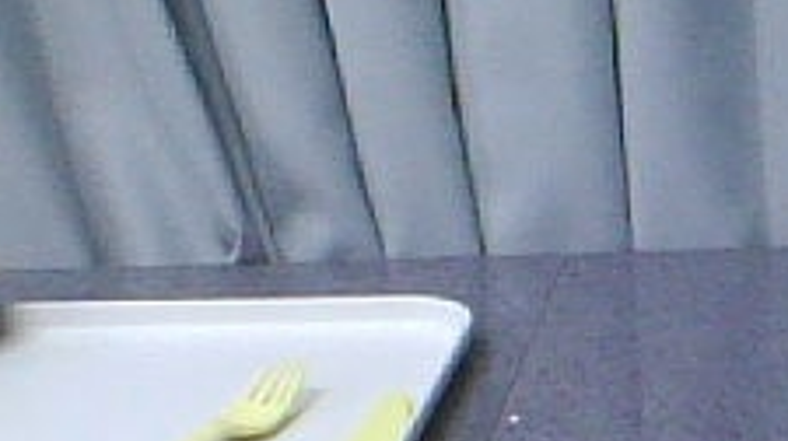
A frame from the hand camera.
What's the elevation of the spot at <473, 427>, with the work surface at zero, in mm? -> 0
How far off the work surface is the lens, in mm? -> 242
